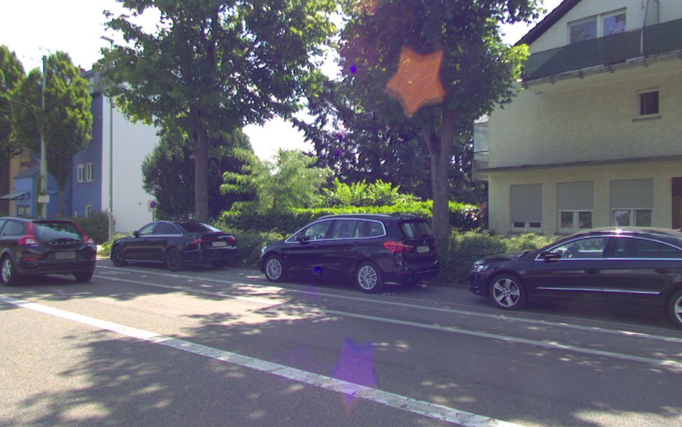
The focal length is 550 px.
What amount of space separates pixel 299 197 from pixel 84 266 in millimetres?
14897

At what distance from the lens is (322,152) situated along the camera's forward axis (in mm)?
38914

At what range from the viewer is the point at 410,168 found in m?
35.4

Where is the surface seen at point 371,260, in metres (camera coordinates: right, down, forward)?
(0.63, 0.96, 11.59)

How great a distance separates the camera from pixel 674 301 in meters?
8.24

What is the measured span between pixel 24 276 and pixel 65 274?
3.37ft

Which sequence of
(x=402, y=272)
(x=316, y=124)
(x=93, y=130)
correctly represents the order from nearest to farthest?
1. (x=402, y=272)
2. (x=93, y=130)
3. (x=316, y=124)

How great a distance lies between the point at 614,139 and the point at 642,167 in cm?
124

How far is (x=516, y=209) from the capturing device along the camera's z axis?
20749mm

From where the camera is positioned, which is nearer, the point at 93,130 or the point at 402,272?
the point at 402,272

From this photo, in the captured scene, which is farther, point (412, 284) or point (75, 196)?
point (75, 196)

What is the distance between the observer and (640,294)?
8257mm

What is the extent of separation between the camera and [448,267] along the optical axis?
12951 millimetres

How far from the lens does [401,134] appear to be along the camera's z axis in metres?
38.0

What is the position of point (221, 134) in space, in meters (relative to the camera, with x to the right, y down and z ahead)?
(-5.02, -3.24, 23.04)

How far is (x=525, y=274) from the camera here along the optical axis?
9.43m

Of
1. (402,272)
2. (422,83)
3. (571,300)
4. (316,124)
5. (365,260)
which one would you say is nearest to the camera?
(571,300)

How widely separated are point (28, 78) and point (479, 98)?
29.5 meters

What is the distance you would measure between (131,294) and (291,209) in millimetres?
12658

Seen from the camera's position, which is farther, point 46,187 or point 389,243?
point 46,187

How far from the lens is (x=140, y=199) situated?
120 ft

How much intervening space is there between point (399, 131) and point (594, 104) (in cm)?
1666

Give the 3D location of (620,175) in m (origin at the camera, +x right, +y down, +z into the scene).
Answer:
(8.94, -1.21, 18.05)
